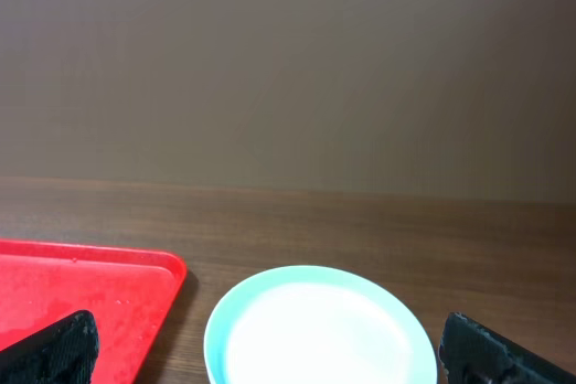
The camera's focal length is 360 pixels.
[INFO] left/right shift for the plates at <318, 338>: Right by 4.2 cm
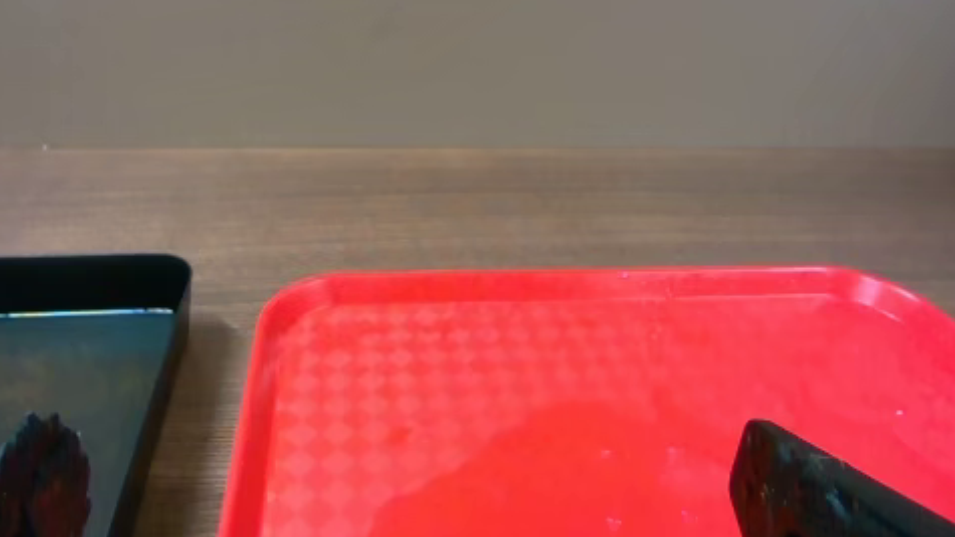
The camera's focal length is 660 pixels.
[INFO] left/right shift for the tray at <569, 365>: Right by 8.8 cm
